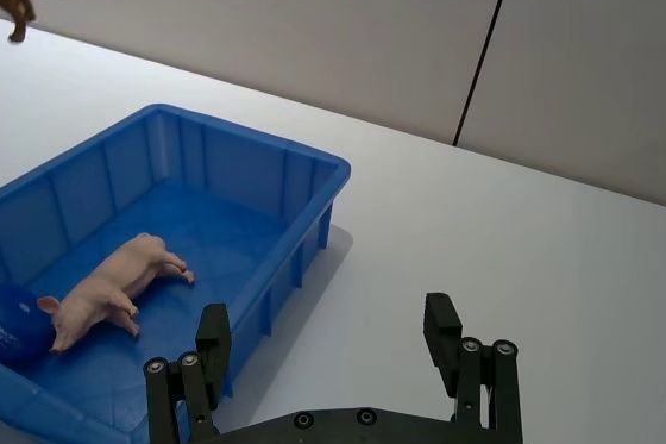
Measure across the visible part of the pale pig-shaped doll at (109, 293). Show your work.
Physical size ≈ 4.7 cm
Endpoints: (95, 270), (136, 334)
Apparent size = √((136 - 95)² + (334 - 270)²) = 76 px
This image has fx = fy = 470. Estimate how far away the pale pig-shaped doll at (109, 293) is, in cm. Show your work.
Depth = focal length · physical size / apparent size = 470 · 4.7 / 76 = 29.1 cm
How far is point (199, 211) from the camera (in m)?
0.388
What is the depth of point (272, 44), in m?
0.564
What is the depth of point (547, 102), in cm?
48.0
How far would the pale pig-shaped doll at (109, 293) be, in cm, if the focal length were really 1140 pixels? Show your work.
Depth = focal length · physical size / apparent size = 1140 · 4.7 / 76 = 70.5 cm
